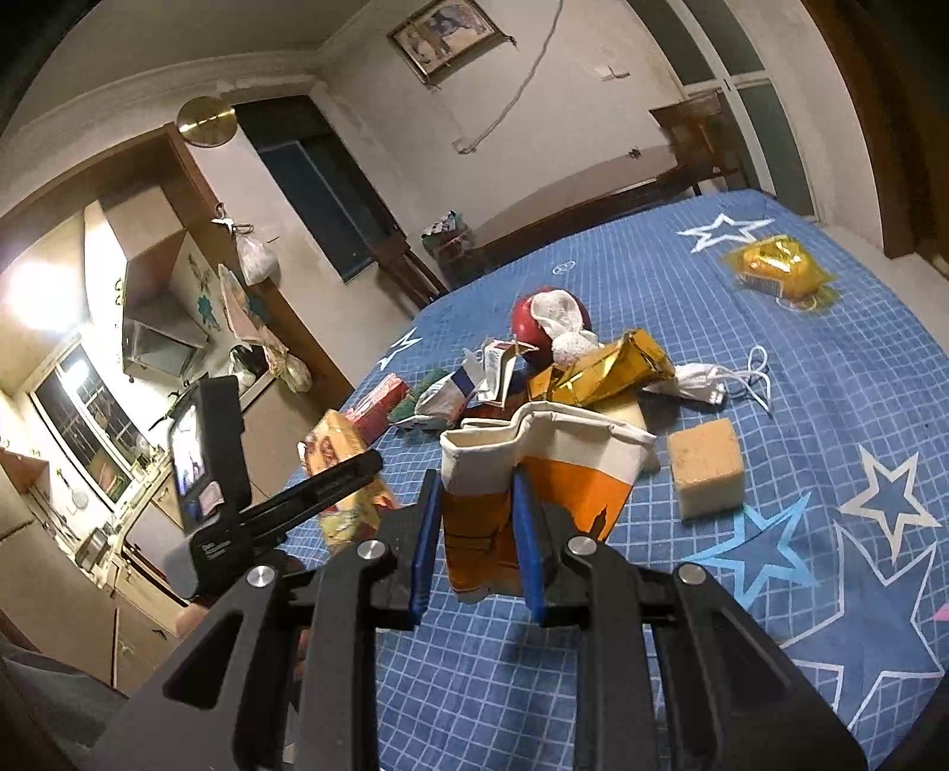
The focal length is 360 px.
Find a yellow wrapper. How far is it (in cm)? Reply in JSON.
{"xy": [634, 360], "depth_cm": 22.2}
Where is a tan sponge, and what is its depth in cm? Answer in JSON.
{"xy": [706, 461], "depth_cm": 16.1}
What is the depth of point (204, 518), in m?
0.142
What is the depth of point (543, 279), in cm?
58.6
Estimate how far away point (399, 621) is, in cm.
6.2
